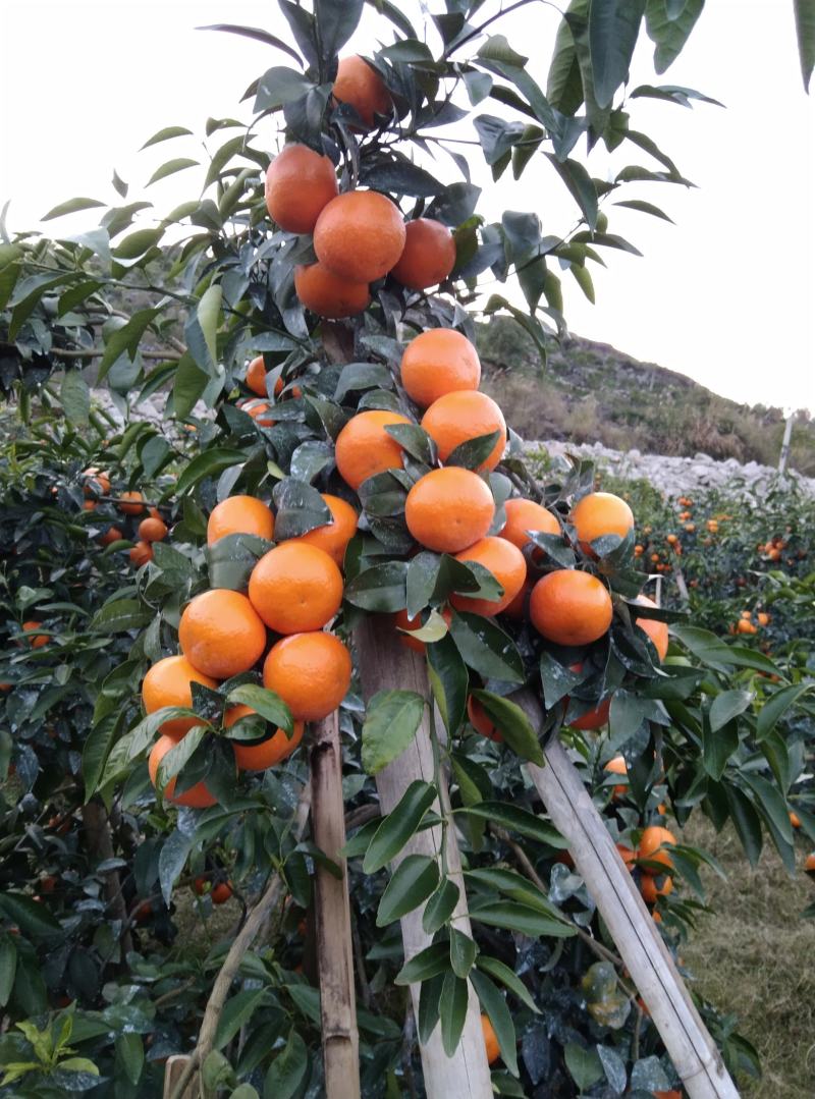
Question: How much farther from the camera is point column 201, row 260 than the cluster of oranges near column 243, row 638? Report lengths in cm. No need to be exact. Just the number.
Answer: 37

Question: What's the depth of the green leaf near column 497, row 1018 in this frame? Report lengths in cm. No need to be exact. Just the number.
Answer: 93

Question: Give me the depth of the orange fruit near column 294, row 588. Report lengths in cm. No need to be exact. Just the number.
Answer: 88

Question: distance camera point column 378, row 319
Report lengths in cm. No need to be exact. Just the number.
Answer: 110

